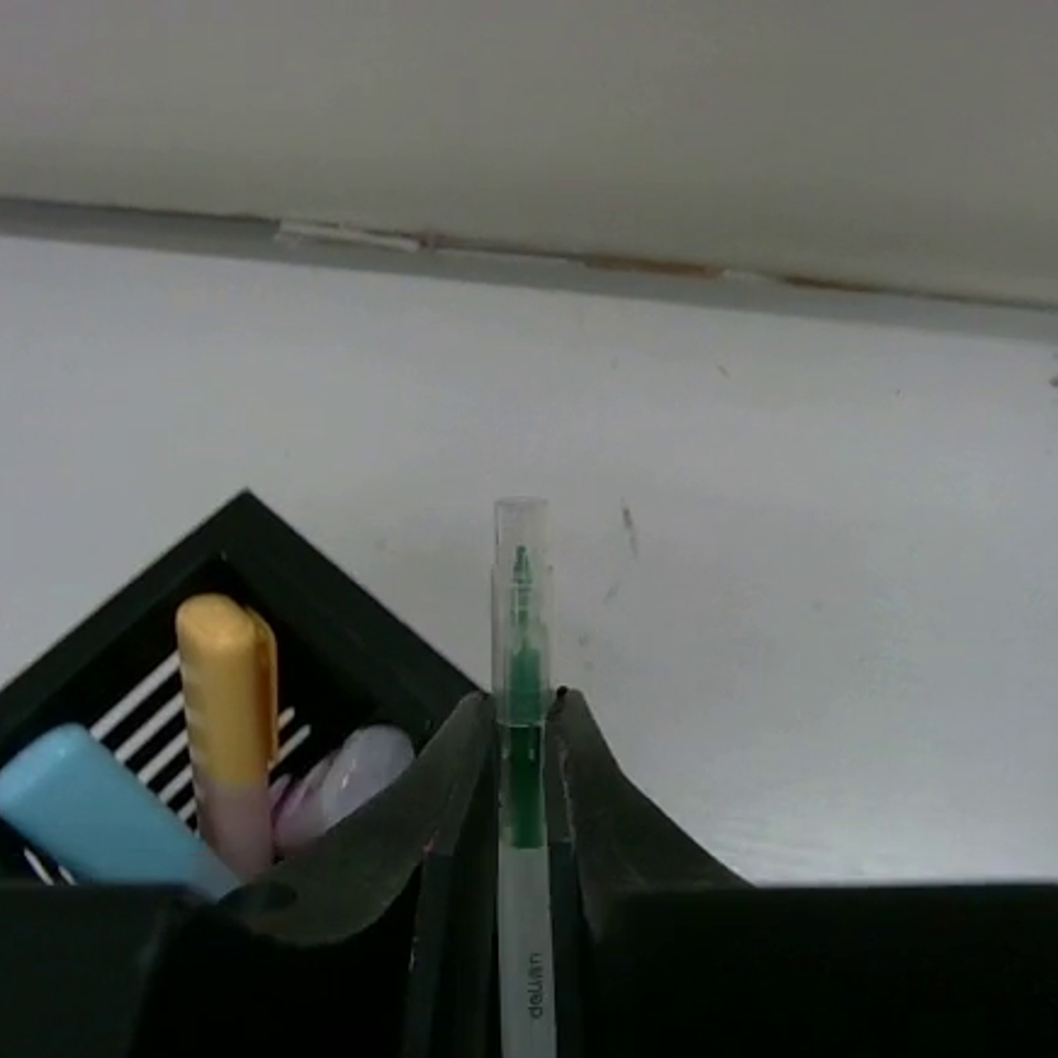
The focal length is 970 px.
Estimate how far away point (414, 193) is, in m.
0.46
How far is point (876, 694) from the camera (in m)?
0.32
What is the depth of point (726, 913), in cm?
3.3
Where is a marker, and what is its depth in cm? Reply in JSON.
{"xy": [66, 796], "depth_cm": 20.0}
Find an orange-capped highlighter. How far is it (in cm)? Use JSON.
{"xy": [224, 638], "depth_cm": 21.0}
